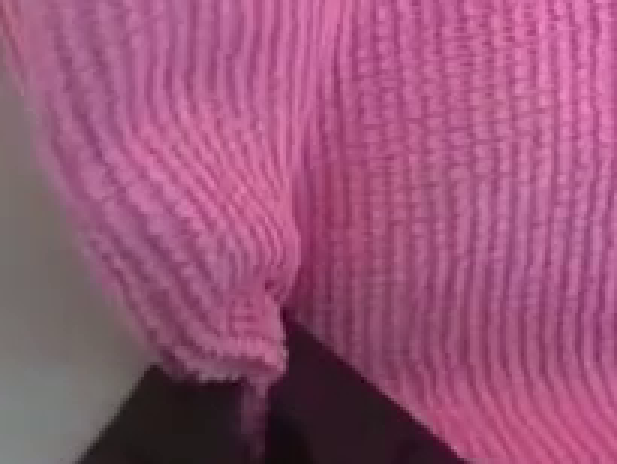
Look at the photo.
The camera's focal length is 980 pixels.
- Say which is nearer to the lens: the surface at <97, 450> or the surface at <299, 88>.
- It's the surface at <97, 450>.
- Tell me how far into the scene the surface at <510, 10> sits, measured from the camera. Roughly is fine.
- That's 106 mm.
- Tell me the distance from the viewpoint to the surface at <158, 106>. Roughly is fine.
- About 92 mm from the camera.
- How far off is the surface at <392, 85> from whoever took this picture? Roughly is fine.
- About 105 mm.
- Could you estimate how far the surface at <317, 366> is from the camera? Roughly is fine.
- I'd estimate 92 mm.
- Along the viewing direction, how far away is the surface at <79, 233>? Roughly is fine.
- It's roughly 93 mm from the lens.
